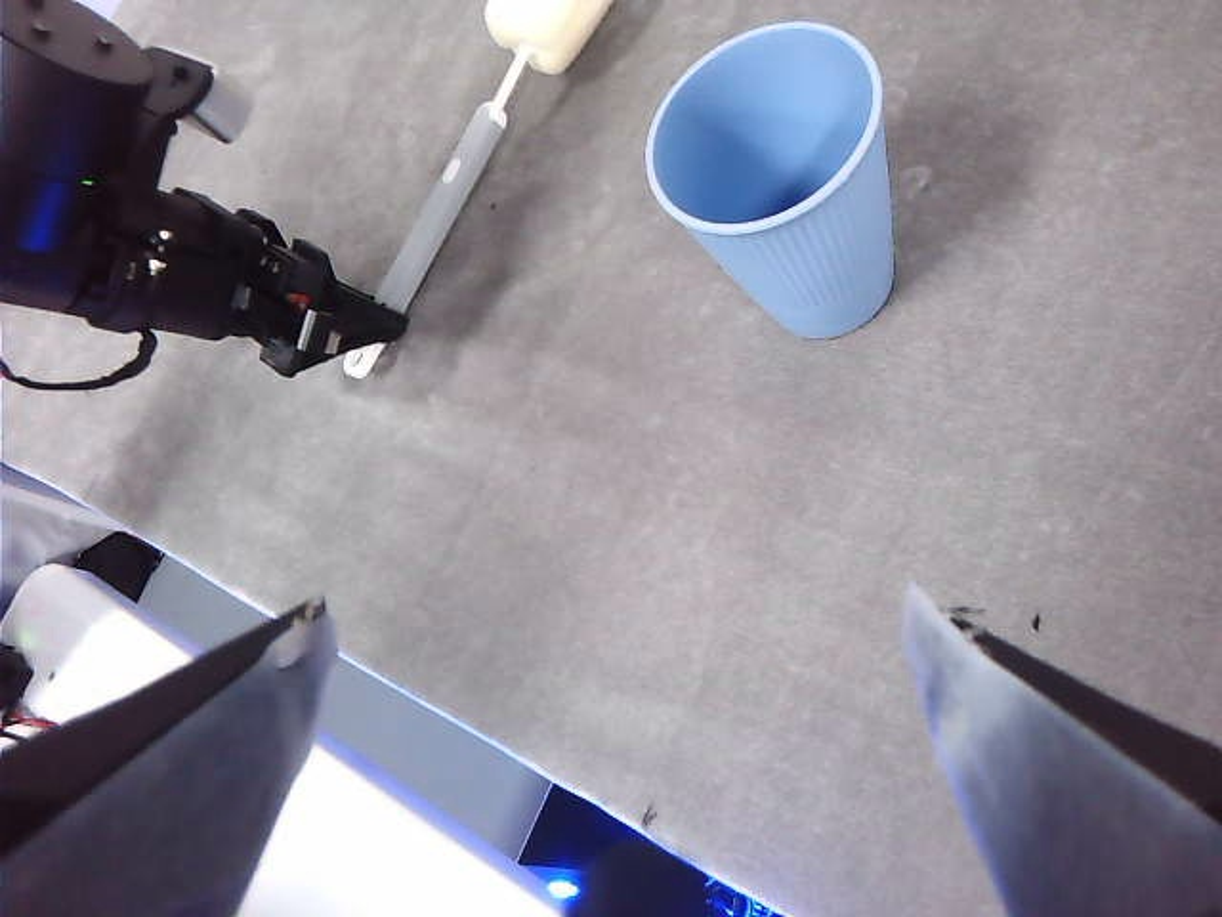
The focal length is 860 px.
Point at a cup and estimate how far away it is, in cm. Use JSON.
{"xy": [766, 153], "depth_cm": 35.3}
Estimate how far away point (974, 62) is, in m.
0.39
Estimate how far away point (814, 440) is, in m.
0.36
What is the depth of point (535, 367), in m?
0.44
